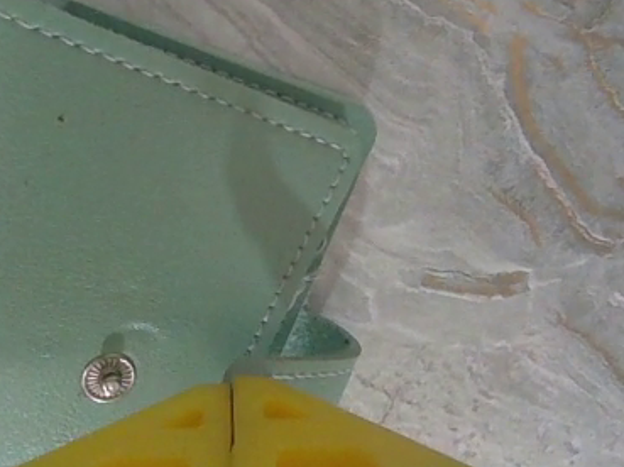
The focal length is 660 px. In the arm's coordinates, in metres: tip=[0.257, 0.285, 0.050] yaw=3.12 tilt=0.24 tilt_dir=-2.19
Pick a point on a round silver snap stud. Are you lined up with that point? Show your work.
Round silver snap stud: at (107, 374)
Spot straight below the gripper: (219, 367)
Offset right in the image ~ -0.018 m
Offset up in the image ~ 0.000 m
Image right, in the arm's axes = (cos(yaw), sin(yaw)) = (cos(3.12), sin(3.12)) = (-1.000, 0.022)
Image up, in the arm's axes = (-sin(yaw), cos(yaw)) = (-0.022, -1.000)
Move = offset right * image right + offset up * image up = -0.018 * (-1.000, 0.022) + 0.000 * (-0.022, -1.000) = (0.018, 0.000) m
Target = tip + move = (0.257, 0.285) + (0.018, 0.000) = (0.275, 0.285) m
Distance to move = sqrt(0.018**2 + 0.000**2) = 0.018 m
Lined up (within 0.02 m)? 0.018 < 0.02, so yes
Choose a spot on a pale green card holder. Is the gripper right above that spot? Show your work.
Pale green card holder: at (88, 185)
Spot straight below the gripper: (219, 367)
Offset right in the image ~ -0.019 m
Offset up in the image ~ 0.032 m
Image right, in the arm's axes = (cos(yaw), sin(yaw)) = (cos(3.12), sin(3.12)) = (-1.000, 0.022)
Image up, in the arm's axes = (-sin(yaw), cos(yaw)) = (-0.022, -1.000)
Move = offset right * image right + offset up * image up = -0.019 * (-1.000, 0.022) + 0.032 * (-0.022, -1.000) = (0.018, -0.032) m
Target = tip + move = (0.257, 0.285) + (0.018, -0.032) = (0.275, 0.253) m
Distance to move = sqrt(0.018**2 + (-0.032)**2) = 0.037 m
Lined up (within 0.02 m)? 0.037 >= 0.02, so no
